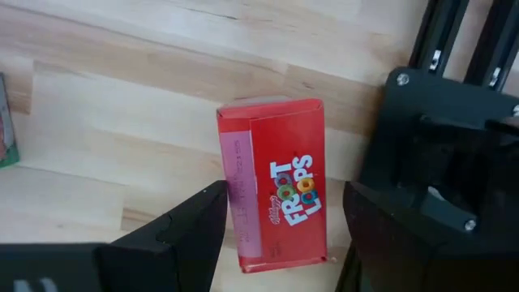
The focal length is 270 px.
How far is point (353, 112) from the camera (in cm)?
21.6
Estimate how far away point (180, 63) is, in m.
0.20
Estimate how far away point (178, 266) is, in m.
0.06
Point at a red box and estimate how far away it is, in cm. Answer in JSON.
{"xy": [271, 126], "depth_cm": 9.2}
